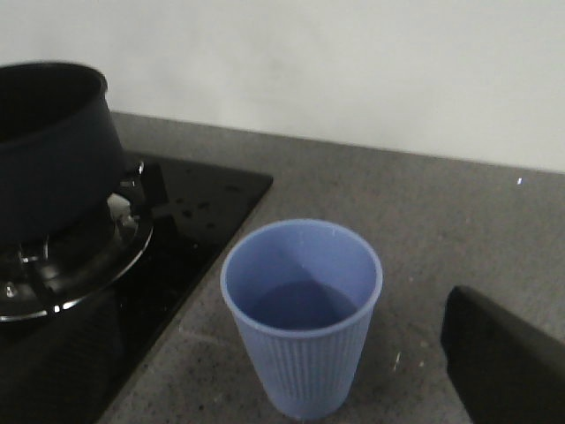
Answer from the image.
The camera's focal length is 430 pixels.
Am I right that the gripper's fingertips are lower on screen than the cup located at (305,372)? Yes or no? no
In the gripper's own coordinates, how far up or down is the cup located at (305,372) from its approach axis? down: 0.081 m
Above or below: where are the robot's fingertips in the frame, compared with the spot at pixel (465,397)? above
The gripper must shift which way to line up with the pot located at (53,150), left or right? left
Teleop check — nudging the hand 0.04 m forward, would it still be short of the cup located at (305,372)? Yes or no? yes
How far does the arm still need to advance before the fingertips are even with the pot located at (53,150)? ~0.187 m
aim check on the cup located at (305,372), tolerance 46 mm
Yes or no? no
